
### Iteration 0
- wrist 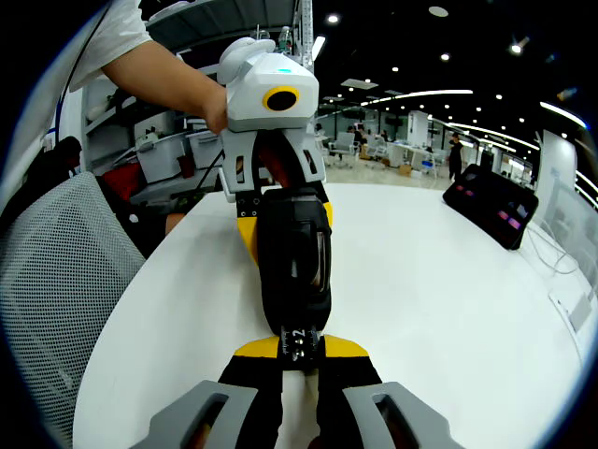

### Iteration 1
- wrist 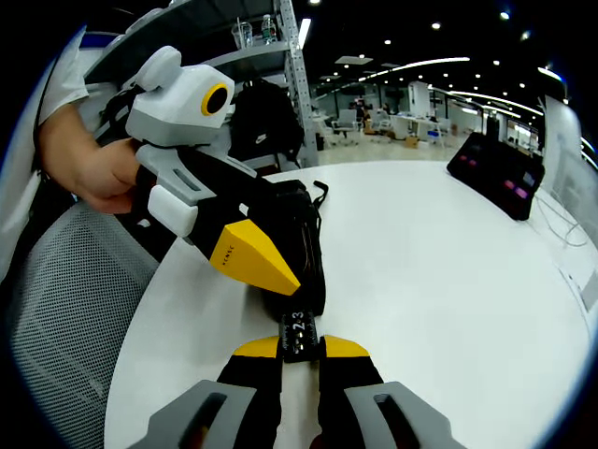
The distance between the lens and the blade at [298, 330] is 4.5 in.
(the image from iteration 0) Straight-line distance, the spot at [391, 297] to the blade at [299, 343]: 3.6 in.
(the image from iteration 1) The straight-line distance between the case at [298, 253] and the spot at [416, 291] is 4.2 in.
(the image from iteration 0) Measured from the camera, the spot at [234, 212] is 13.3 in away.
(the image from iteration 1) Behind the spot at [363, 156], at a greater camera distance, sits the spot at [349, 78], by 48.2 in.
